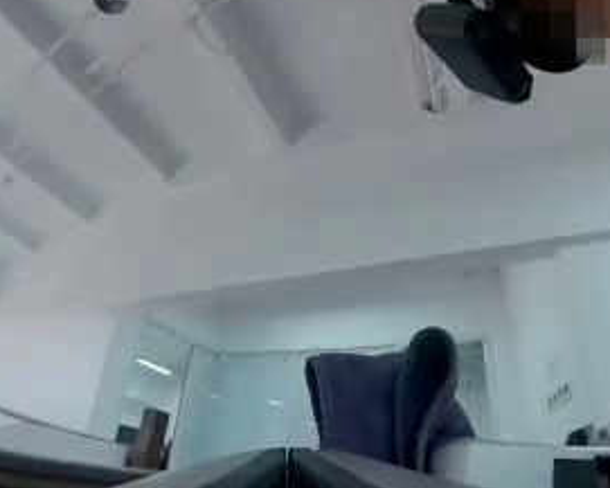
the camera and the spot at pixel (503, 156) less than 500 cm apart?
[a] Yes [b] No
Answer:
a
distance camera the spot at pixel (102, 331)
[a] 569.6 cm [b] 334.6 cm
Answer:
b
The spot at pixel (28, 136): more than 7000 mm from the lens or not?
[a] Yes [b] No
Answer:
b
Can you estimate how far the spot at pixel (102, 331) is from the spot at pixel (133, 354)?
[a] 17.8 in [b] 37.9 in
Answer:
a
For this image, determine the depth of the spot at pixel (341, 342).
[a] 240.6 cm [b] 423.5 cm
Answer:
b
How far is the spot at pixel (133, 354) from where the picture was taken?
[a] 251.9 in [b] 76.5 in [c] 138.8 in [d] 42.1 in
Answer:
c
